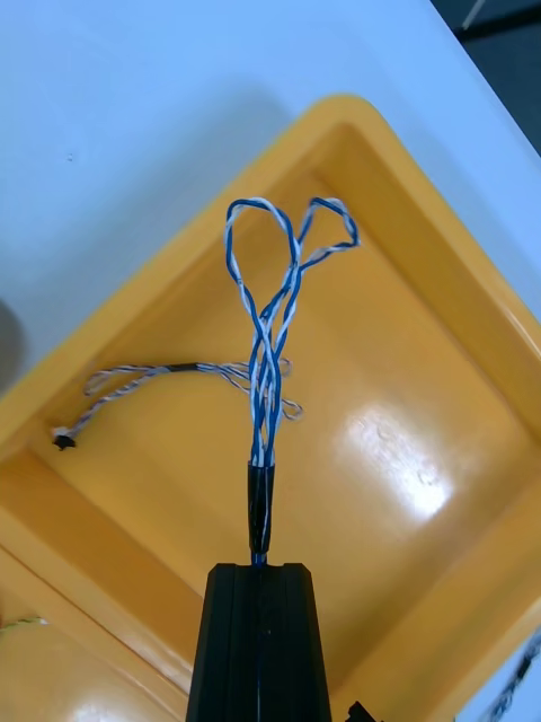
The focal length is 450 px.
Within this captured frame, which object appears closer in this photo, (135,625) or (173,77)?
(135,625)

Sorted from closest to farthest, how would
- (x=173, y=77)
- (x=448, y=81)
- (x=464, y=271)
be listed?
1. (x=464, y=271)
2. (x=173, y=77)
3. (x=448, y=81)

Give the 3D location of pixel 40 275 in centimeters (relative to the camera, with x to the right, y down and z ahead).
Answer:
(-14.1, -5.4, 28.2)

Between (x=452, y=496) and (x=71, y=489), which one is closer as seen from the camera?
(x=71, y=489)

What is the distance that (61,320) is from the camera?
28.7 cm

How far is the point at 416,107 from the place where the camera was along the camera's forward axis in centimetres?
31.3

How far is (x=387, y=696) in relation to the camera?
0.30m

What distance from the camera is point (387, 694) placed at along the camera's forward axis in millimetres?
307

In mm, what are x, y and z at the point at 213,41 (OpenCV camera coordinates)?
(-31, -209, 288)

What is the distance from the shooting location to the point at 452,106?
12.49 inches

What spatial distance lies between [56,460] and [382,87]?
339 mm

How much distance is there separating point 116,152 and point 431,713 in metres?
0.41

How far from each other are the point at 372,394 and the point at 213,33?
266 millimetres

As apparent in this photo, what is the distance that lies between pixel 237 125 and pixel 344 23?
0.338 feet

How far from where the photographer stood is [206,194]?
296mm

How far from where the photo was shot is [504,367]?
12.28 inches

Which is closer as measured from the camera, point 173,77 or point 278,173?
point 278,173

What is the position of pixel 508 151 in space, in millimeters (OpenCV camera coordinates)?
(184, -155, 327)

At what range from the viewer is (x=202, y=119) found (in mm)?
291

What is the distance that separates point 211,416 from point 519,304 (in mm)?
206

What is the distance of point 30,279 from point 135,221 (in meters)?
0.08

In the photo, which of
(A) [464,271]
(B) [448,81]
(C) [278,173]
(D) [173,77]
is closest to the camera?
(C) [278,173]

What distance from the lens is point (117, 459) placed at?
11.78 inches
